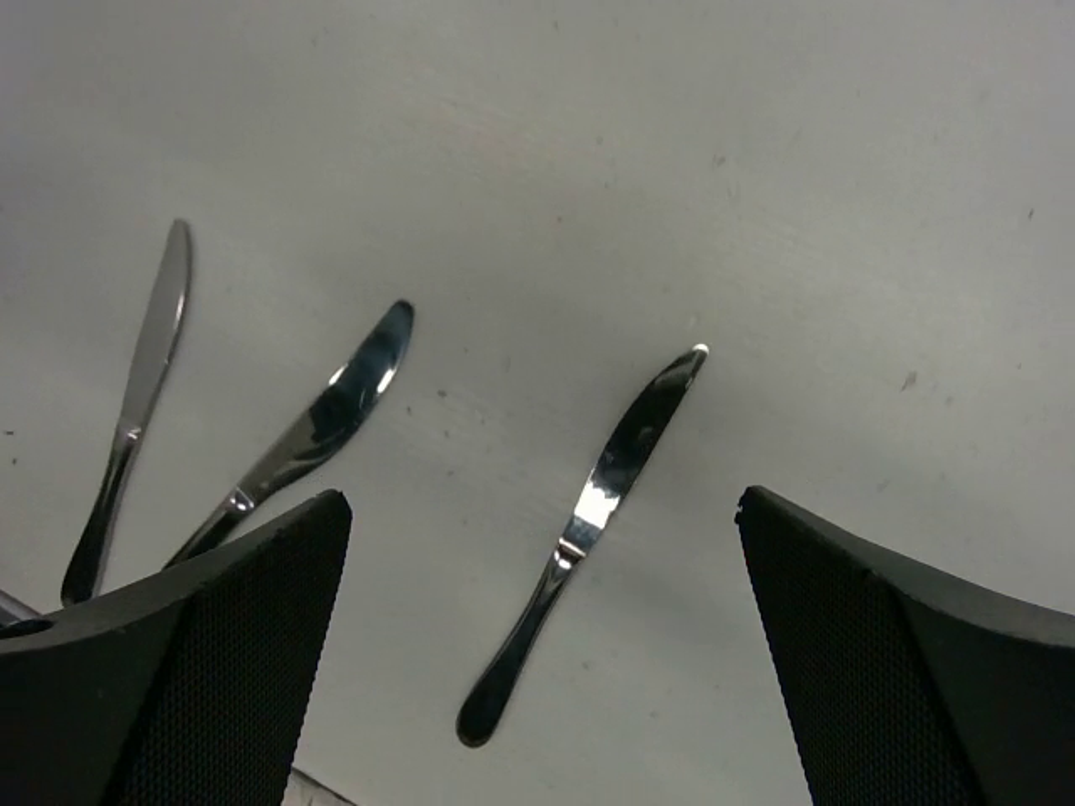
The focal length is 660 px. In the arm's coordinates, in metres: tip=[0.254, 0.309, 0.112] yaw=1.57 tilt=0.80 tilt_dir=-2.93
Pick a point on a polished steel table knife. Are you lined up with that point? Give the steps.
Polished steel table knife: at (640, 429)
Going straight down, the gripper lands at: (602, 435)
Gap right in the picture ≈ 0.014 m
Gap up in the picture ≈ 0.003 m
Picture right, in the arm's axes = (cos(yaw), sin(yaw)) = (cos(1.57), sin(1.57)) = (0.001, 1.000)
Picture up, in the arm's axes = (-sin(yaw), cos(yaw)) = (-1.000, 0.001)
Move = gap right × picture right + gap up × picture up = 0.014 × (0.001, 1.000) + 0.003 × (-1.000, 0.001) = (-0.003, 0.014) m
New position = tip + move = (0.254, 0.309) + (-0.003, 0.014) = (0.251, 0.323) m
Distance to move = √((-0.003)² + 0.014²) = 0.014 m
Lined up (within 0.02 m)? 0.014 < 0.02, so yes
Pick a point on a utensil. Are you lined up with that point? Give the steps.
Utensil: at (323, 429)
Going straight down, the gripper lands at: (602, 435)
Gap right in the picture ≈ -0.113 m
Gap up in the picture ≈ -0.001 m
Picture right, in the arm's axes = (cos(yaw), sin(yaw)) = (cos(1.57), sin(1.57)) = (0.001, 1.000)
Picture up, in the arm's axes = (-sin(yaw), cos(yaw)) = (-1.000, 0.001)
Move = gap right × picture right + gap up × picture up = -0.113 × (0.001, 1.000) + (-0.001) × (-1.000, 0.001) = (0.001, -0.113) m
New position = tip + move = (0.254, 0.309) + (0.001, -0.113) = (0.255, 0.196) m
Distance to move = √(0.001² + (-0.113)²) = 0.113 m
Lined up (within 0.02 m)? 0.113 ≥ 0.02, so no
